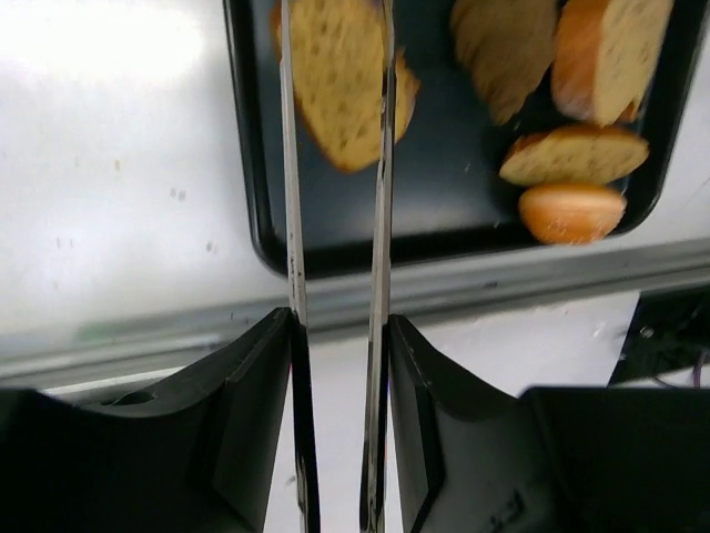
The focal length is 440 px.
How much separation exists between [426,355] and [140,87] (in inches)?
9.28

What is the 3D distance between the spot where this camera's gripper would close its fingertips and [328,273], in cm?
15.7

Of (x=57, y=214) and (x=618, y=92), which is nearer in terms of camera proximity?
(x=57, y=214)

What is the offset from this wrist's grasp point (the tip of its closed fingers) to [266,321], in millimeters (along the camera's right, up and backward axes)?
(-20, 1, 19)

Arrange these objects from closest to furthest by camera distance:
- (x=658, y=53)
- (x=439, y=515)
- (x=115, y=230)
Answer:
(x=439, y=515)
(x=115, y=230)
(x=658, y=53)

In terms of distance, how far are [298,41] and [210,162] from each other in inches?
3.56

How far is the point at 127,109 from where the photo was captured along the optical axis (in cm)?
24.8

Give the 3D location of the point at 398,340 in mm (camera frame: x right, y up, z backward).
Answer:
(11, -18, -114)

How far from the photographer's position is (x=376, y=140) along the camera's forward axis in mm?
273

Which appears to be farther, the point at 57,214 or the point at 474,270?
the point at 474,270

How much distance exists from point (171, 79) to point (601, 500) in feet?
0.922

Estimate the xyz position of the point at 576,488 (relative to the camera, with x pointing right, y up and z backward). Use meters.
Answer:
(0.015, -0.015, -0.029)

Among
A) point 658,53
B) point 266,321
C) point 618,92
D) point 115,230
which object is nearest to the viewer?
point 266,321

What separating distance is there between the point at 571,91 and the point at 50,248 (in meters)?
0.339

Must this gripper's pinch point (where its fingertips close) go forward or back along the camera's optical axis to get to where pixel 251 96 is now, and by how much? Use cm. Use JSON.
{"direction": "forward", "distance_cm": 10.8}

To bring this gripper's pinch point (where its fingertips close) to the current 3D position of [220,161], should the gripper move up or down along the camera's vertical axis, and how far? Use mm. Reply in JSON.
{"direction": "up", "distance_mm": 85}

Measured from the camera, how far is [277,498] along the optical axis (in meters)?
0.409

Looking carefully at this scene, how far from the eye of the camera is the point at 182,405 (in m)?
0.064

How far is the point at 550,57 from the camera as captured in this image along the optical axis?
0.847ft

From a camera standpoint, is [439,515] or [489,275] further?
[489,275]

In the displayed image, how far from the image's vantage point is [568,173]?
33.1cm

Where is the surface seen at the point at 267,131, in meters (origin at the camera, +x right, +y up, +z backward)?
(-0.055, 0.088, -0.275)

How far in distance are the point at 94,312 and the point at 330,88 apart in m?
0.211

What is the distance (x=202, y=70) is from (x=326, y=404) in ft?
0.882

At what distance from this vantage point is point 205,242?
0.292m

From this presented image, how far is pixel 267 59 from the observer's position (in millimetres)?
258

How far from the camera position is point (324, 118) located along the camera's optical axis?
0.259m
